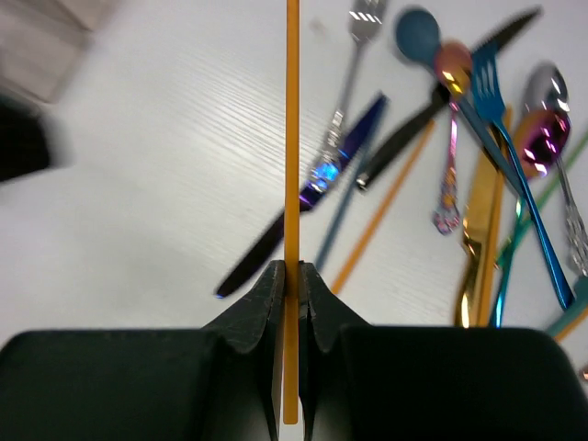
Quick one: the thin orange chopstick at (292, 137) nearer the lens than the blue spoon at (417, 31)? yes
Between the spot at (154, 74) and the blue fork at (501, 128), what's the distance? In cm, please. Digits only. 29.5
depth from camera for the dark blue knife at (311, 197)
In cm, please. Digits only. 29.2
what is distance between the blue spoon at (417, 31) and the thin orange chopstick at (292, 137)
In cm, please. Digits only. 22.7
